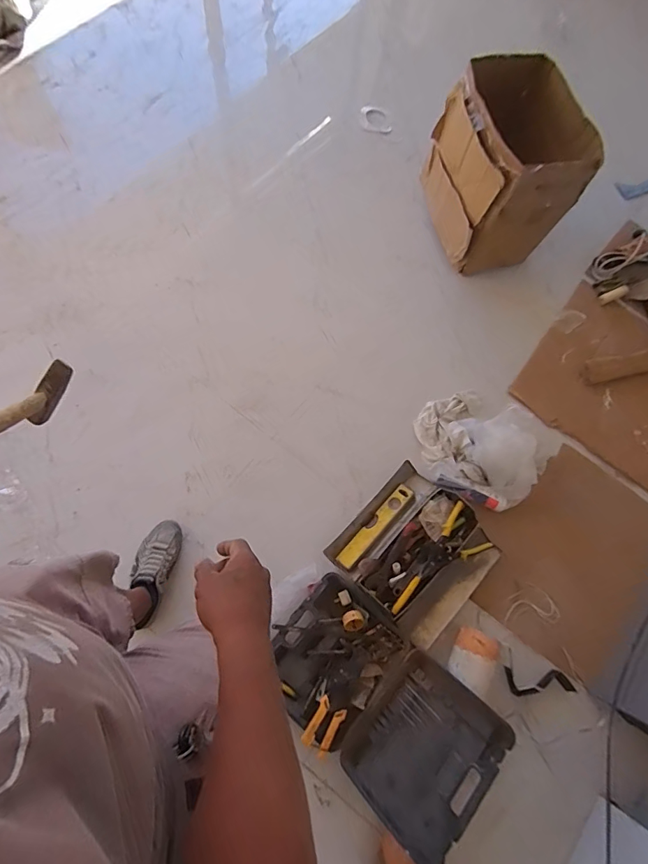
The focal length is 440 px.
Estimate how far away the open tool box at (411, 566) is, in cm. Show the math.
Edges: (365, 505), (468, 601)
Real size ≈ 39.0 cm
Size in pixels = sqrt((468 - 365)^2 + (601 - 505)^2) = 141 px
Distance from the camera = focal length * real size / size in pixels = 440 * 39.0 / 141 = 121.7 cm
